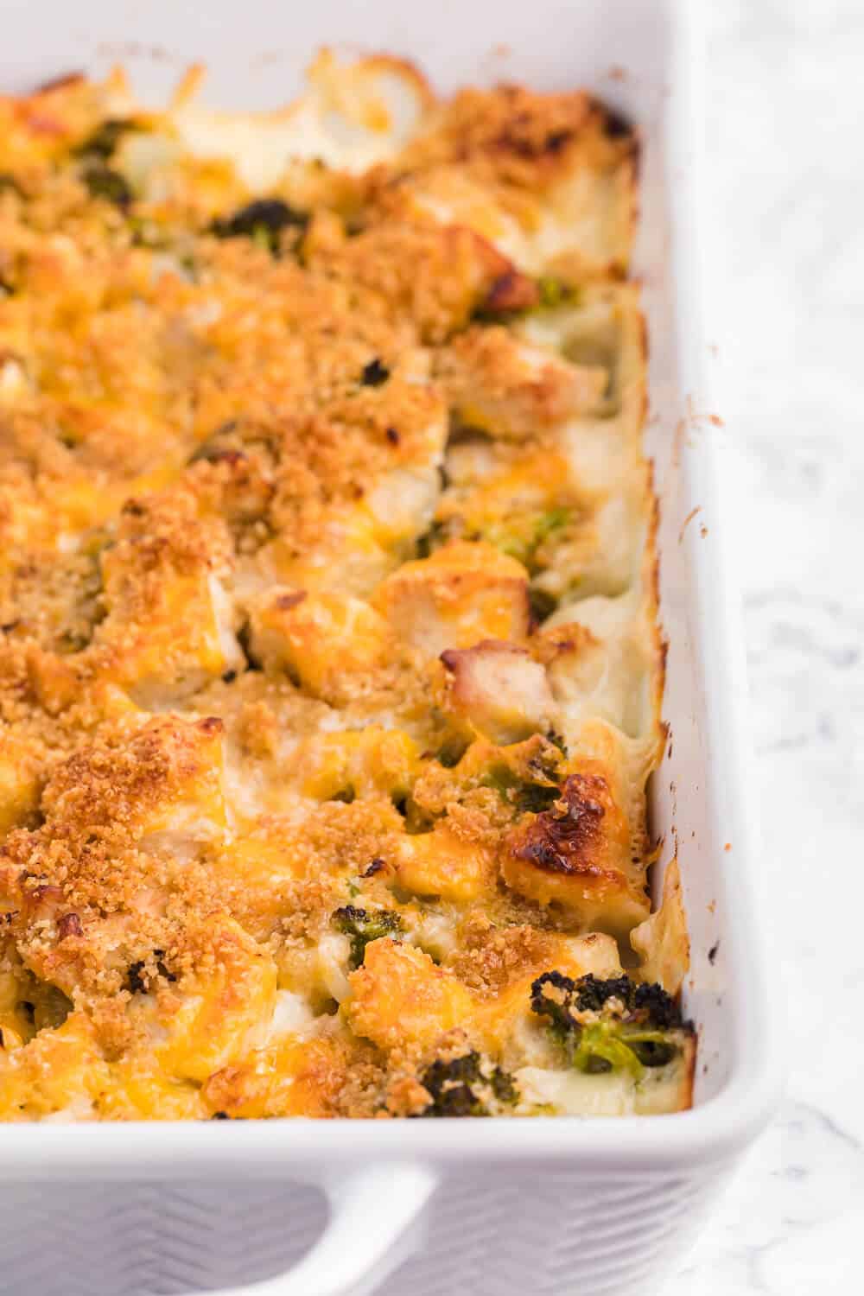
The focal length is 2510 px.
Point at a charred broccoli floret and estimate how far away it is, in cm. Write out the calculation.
Location: (610, 1021)
Opposite edges: (531, 998), (682, 1044)
Size in pixels = sqrt((682 - 531)^2 + (1044 - 998)^2) = 158 px
Physical size ≈ 3.5 cm
Depth = focal length * physical size / size in pixels = 2510 * 3.5 / 158 = 55.6 cm
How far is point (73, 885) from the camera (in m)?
0.588
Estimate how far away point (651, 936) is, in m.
0.584
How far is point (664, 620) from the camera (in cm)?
63.2
